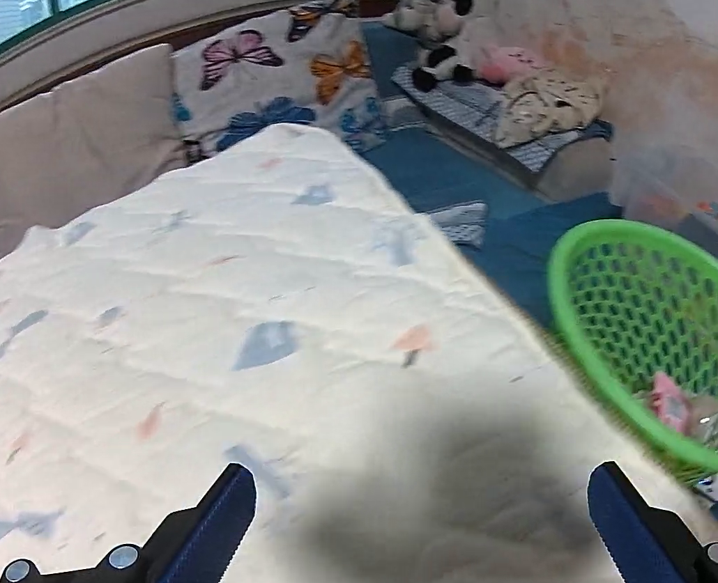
[request] What's the depth of the basket at (670, 335) in this frame? I need it in metres.
[reply] 0.395 m
[request] Which lies at the greater depth: the pink wrapper at (670, 396) or the spot at (167, 203)?
[reply] the spot at (167, 203)
[request] In terms of depth, which comes first from the camera: the spot at (180, 202) or the spot at (153, 297)?
[reply] the spot at (153, 297)
[request] Distance between the basket at (670, 335) and the pink wrapper at (670, 396) please
I need it in metres.
[reply] 0.083 m
[request] Checking: how far is the spot at (431, 208) from my camera right now? I need it in metres.
[reply] 0.951 m
[request] Which is nearer to the camera, would you say: the spot at (640, 457) or the spot at (419, 55)?
[reply] the spot at (640, 457)
